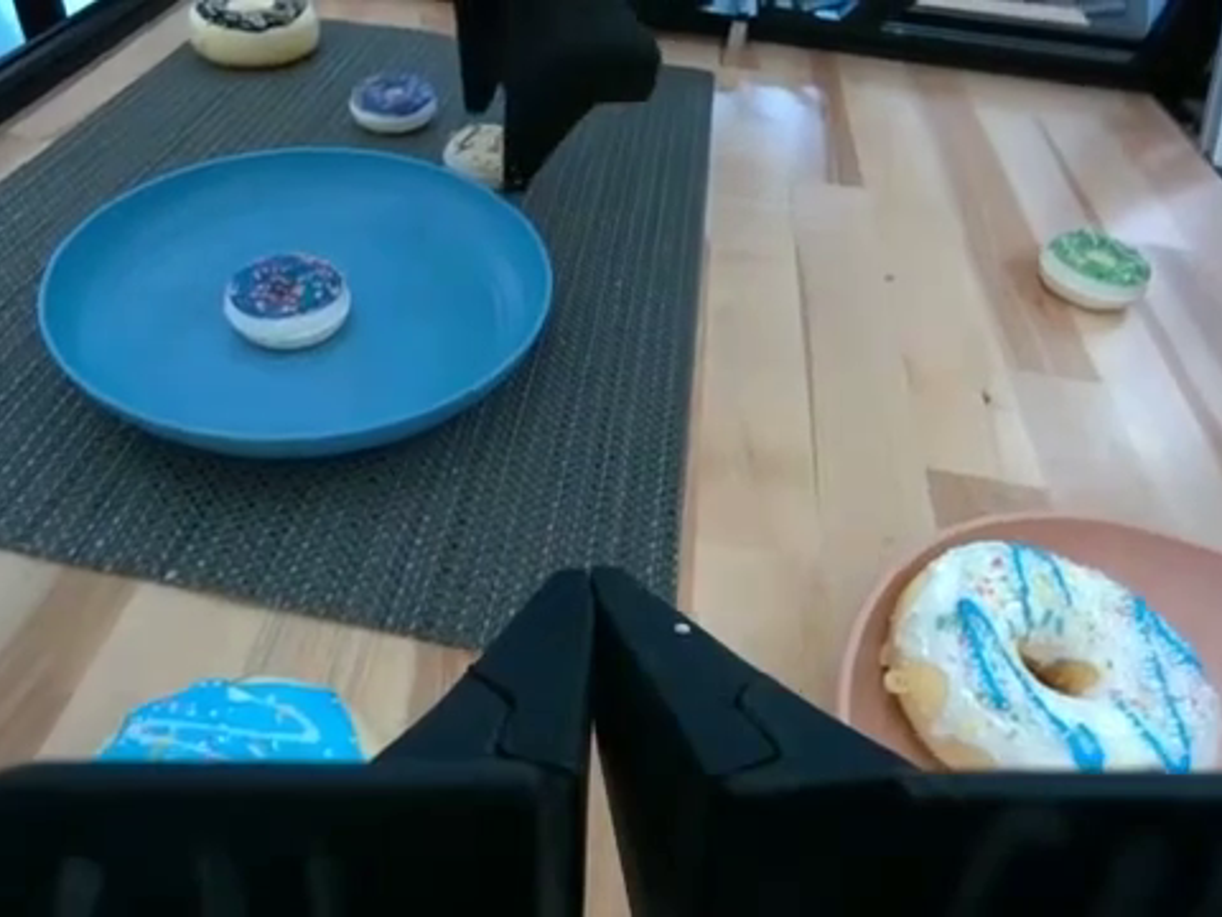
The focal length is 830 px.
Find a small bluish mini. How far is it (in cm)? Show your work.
Location: (263, 717)
Edge pixels: (126, 718), (353, 721)
Size in the image = sqrt((353 - 126)**2 + (721 - 718)**2) = 227 px
Actual size ~ 5.7 cm
Distance = focal length * actual size / size in the image = 830 * 5.7 / 227 = 20.8 cm
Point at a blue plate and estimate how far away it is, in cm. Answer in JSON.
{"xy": [431, 245], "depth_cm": 40.2}
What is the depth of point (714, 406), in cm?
35.8
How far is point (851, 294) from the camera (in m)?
0.423
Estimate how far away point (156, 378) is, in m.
0.326
